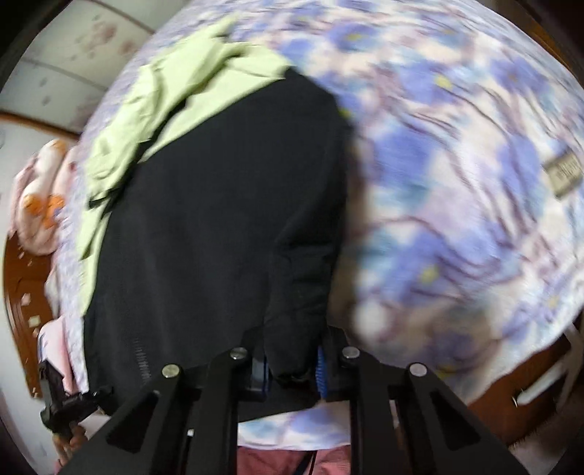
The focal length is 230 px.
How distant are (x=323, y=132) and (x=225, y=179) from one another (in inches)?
3.24

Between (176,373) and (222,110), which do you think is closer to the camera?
(176,373)

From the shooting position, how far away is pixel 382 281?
0.402 feet

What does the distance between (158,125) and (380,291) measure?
1.076ft

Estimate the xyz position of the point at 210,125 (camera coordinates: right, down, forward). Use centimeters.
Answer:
(-8.1, -12.5, 18.5)

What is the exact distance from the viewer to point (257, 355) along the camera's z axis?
8.0 cm

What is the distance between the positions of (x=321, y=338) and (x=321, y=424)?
0.341ft

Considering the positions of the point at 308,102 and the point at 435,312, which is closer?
the point at 435,312

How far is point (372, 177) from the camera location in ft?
0.415

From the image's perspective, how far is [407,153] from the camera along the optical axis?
11.7 centimetres

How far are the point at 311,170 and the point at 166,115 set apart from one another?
23.9 centimetres

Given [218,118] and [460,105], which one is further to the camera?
[218,118]

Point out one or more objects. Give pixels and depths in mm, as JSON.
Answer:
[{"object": "floral blanket", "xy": [456, 183], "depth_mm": 103}]

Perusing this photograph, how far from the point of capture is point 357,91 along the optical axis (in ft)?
0.437

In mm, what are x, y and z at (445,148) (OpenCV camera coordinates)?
(95, -65, 106)

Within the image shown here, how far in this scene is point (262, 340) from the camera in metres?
0.088

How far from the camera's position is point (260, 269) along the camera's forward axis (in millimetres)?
143

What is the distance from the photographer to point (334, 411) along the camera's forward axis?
0.129 meters
